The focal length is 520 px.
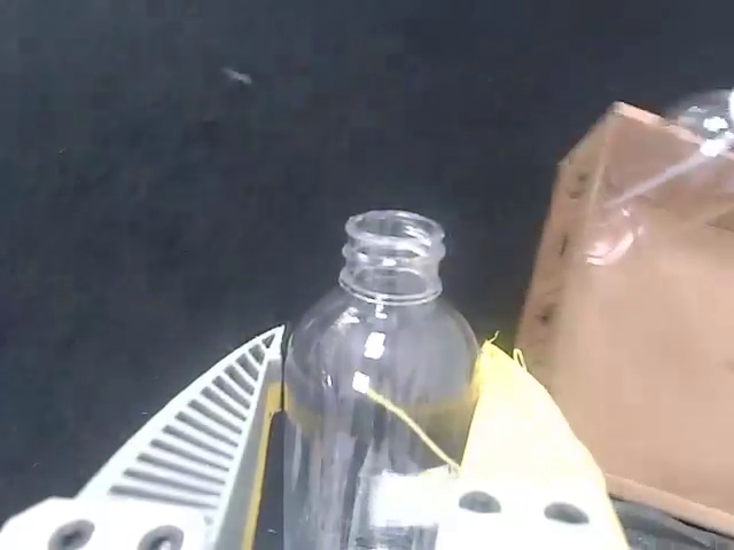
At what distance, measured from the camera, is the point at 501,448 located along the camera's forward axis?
89 millimetres

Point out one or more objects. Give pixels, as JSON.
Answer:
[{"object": "clear uncapped bottle", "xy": [384, 379]}]

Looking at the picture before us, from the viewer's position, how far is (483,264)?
0.831ft

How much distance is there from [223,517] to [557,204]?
220 mm

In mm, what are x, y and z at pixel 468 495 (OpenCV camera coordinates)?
(17, 34, 78)

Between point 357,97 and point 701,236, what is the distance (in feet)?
0.620

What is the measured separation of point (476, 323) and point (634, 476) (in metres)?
0.093

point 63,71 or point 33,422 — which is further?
point 63,71

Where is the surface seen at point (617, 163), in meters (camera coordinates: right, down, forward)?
(0.123, -0.049, 0.244)

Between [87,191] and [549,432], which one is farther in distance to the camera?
[87,191]

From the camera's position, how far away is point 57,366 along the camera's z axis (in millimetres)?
228

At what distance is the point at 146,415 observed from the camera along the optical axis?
0.735 feet

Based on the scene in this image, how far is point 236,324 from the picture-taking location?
0.238 metres

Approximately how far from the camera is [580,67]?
11.55 inches

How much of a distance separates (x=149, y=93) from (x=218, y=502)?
24.3cm

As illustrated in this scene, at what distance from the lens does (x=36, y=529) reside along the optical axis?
0.070 metres

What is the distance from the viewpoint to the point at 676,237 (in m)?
0.262

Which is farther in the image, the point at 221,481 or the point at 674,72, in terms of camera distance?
the point at 674,72
